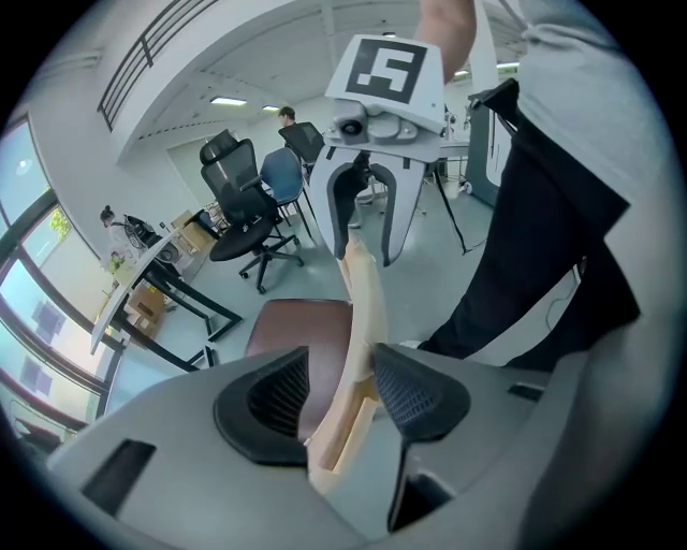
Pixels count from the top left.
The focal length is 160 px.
What's the range from the camera to the point at 286,131?
1. 335 millimeters 2. 192 millimeters 3. 1018 millimeters 4. 584 millimeters
3
How much distance separates the camera from the point at 333,212?
1. 46 millimeters 2. 84 millimeters 3. 151 millimeters
3
What depth does the camera see the point at 346,186 at?
1. 170 millimeters 2. 341 millimeters 3. 1371 millimeters 4. 684 millimeters
1
Could you figure out which of the point at 200,184 and the point at 333,215 is farther away?
1. the point at 200,184 2. the point at 333,215
1
Depth estimate for the point at 422,153, please.
1. 53 millimeters 2. 109 millimeters 3. 76 millimeters
2
How far is the point at 428,241 from where the picture was taken?
1. 5272 millimeters 2. 1127 millimeters 3. 11402 millimeters 4. 2437 millimeters
2
Using depth, how far is the point at 286,131 from the point at 346,186?
1. 2858 millimeters 2. 336 millimeters 3. 1400 millimeters 4. 686 millimeters
3
